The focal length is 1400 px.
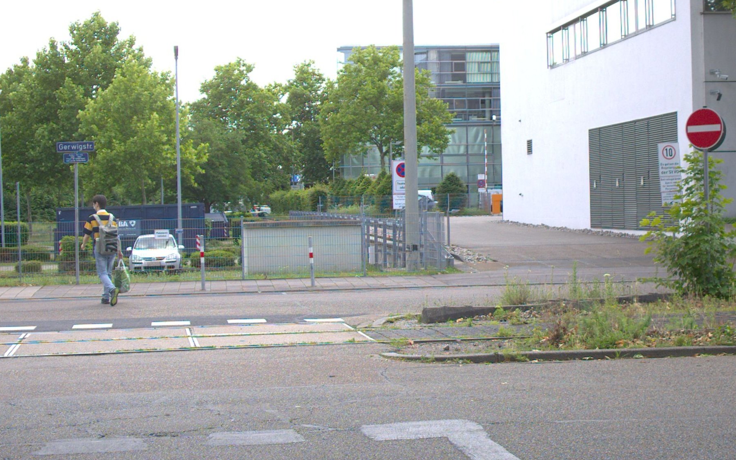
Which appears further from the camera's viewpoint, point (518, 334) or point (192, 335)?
point (192, 335)

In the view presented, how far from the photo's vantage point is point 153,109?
222ft

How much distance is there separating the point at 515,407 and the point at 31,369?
5.54 meters

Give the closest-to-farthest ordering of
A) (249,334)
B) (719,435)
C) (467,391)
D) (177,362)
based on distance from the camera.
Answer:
(719,435), (467,391), (177,362), (249,334)

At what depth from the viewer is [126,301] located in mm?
23331

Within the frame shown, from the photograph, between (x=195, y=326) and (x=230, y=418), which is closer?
(x=230, y=418)

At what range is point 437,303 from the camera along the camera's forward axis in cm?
2204

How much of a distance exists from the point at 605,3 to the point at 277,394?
37.3m

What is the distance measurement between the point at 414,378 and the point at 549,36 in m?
43.3

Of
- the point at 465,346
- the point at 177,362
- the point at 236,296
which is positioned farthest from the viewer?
the point at 236,296

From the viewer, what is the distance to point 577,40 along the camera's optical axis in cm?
4971

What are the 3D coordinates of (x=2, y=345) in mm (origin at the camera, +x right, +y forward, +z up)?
(-4253, 16279, -1328)

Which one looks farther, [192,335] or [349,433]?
[192,335]

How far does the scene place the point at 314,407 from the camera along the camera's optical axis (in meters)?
10.4

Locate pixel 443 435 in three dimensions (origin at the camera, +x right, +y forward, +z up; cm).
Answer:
(49, 900, -131)

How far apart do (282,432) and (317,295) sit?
49.6ft

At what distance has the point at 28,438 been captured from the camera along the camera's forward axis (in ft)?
30.2

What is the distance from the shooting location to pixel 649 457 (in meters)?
8.25

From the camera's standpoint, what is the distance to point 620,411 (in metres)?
10.0

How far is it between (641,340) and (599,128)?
33.9 m

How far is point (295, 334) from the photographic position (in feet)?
55.0

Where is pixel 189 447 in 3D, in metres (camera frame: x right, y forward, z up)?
(-1.12, 8.82, -1.36)

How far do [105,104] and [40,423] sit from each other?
60.5 m
